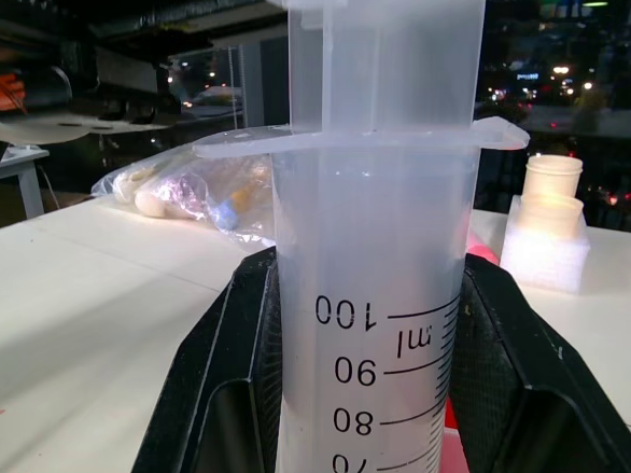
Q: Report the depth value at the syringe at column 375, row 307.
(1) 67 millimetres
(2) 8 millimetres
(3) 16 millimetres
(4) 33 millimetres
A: (1)
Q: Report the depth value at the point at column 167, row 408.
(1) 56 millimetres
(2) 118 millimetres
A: (1)
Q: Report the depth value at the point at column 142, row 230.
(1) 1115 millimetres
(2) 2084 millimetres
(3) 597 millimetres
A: (3)
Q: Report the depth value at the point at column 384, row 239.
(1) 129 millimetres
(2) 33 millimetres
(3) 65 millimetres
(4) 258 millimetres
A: (3)
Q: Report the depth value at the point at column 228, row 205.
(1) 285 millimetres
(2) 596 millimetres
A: (2)
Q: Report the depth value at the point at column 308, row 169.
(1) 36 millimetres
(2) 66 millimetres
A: (2)
